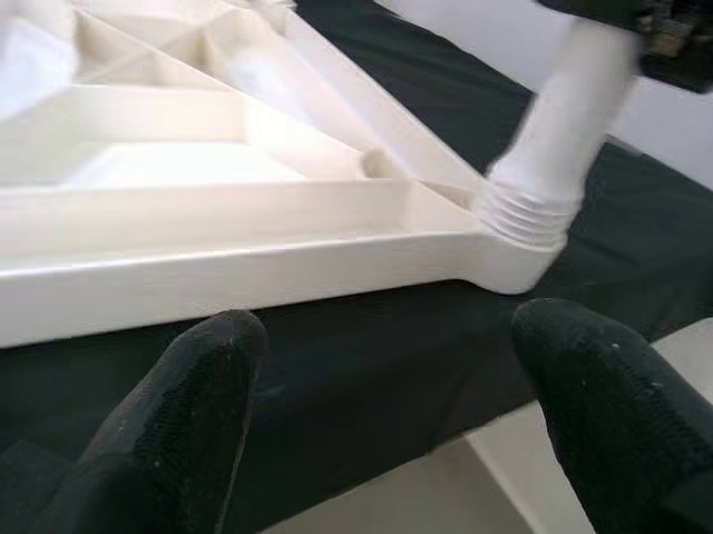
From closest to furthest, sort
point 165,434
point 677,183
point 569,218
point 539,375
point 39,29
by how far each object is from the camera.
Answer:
1. point 165,434
2. point 539,375
3. point 569,218
4. point 39,29
5. point 677,183

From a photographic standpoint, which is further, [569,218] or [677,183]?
[677,183]

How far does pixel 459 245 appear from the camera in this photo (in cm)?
25.4

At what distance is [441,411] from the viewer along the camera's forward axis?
0.810ft

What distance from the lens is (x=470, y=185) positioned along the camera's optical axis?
264 mm

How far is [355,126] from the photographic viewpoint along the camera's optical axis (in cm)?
32.5

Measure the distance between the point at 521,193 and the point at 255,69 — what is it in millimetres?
272

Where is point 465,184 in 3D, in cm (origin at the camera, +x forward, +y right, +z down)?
(26.7, 6.2, -4.9)

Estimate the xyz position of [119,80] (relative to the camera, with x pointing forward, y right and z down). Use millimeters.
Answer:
(295, -158, -123)

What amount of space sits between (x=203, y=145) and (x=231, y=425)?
266 millimetres

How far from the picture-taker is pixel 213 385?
7.3 cm

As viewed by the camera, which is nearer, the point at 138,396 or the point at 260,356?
the point at 138,396

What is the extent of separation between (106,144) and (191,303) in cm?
13.9

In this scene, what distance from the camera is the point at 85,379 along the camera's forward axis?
0.558 feet

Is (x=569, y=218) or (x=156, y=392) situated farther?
(x=569, y=218)

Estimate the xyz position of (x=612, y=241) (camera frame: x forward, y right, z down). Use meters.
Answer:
(0.358, 0.200, -0.021)

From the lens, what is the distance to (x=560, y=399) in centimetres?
8.0

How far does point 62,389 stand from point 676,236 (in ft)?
1.487

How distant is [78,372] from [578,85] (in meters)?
0.242

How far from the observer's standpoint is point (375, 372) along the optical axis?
0.210 metres

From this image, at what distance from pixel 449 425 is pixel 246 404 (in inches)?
7.66

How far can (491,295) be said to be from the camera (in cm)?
26.7

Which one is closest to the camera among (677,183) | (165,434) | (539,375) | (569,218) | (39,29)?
(165,434)
